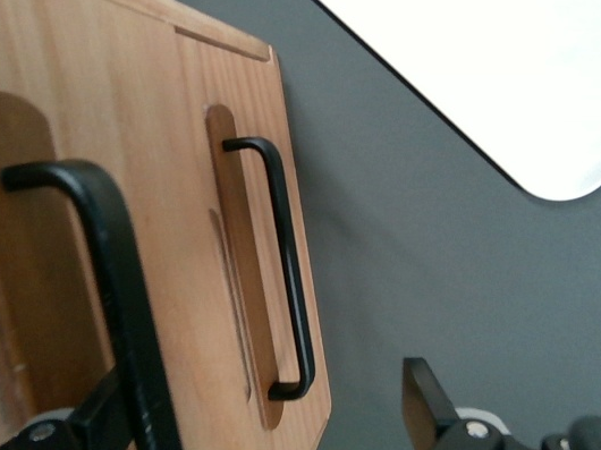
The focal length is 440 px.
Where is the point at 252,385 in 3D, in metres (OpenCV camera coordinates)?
(-0.029, 0.098, 0.268)

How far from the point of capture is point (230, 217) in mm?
264

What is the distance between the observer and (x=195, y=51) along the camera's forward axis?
247mm

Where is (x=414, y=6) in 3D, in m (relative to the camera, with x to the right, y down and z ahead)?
(0.086, -0.166, 0.326)

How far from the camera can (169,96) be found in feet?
0.706

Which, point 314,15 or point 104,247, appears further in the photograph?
point 314,15

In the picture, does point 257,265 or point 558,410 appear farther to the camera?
point 558,410

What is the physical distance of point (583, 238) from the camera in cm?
32.7

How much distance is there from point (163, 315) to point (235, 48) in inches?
7.85

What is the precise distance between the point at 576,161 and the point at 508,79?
77 millimetres

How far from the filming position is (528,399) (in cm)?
36.7

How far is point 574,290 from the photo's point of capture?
0.337 m

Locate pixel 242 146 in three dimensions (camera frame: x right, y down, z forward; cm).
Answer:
(-3.6, -4.8, 26.6)

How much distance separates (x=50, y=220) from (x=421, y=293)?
0.307 m

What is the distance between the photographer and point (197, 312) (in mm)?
219

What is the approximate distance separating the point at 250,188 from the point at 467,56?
191 mm

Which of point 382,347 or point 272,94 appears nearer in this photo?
point 272,94

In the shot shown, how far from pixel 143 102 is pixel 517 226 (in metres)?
0.286

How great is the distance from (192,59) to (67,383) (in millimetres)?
178

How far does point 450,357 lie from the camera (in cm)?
38.1

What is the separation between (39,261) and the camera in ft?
0.432

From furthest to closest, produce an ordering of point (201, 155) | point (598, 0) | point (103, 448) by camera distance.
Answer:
point (598, 0), point (201, 155), point (103, 448)

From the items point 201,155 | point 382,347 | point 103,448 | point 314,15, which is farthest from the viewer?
point 382,347
